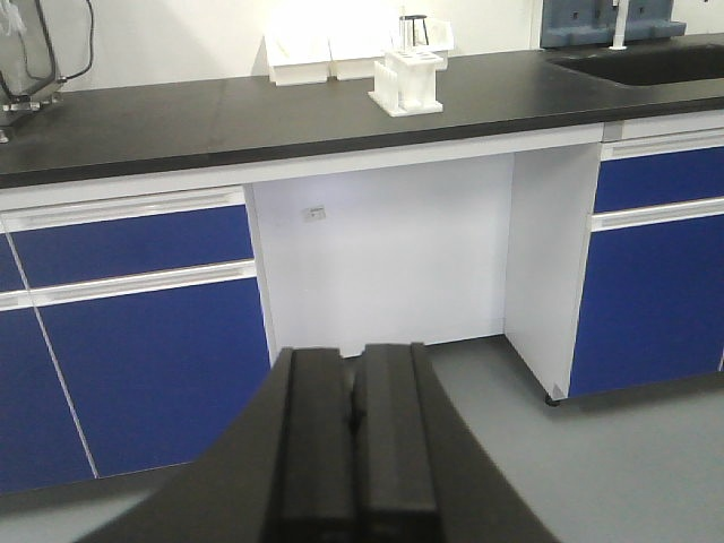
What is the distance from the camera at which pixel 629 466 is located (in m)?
1.204

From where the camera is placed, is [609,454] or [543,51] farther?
[543,51]

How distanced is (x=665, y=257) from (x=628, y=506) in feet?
1.661

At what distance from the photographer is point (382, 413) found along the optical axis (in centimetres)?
8.9

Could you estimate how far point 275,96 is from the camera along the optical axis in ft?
4.201

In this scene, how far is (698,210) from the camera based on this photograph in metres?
1.119

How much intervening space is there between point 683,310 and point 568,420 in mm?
365

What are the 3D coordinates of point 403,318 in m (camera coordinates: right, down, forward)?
(0.147, 0.199, 1.555)

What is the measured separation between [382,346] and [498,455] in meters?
1.279

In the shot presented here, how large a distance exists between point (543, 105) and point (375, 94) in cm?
35.1

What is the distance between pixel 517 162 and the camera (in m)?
1.381

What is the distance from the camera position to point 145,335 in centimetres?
103.7

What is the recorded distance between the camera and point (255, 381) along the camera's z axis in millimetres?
1121

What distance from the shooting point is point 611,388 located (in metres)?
1.294

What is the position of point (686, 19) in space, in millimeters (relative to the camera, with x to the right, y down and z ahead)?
(1022, -696, 1704)

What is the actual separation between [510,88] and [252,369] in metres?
0.790

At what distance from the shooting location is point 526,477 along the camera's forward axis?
3.934 feet

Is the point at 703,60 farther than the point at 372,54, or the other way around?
the point at 703,60

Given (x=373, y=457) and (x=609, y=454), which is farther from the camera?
(x=609, y=454)

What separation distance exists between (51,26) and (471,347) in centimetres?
142.0

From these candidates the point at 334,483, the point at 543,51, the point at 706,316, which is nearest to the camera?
the point at 334,483

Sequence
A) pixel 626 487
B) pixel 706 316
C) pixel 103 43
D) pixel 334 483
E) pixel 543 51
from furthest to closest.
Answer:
1. pixel 543 51
2. pixel 103 43
3. pixel 706 316
4. pixel 626 487
5. pixel 334 483

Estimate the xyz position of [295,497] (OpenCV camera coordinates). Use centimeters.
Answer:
(-0.7, 3.4, 7.6)
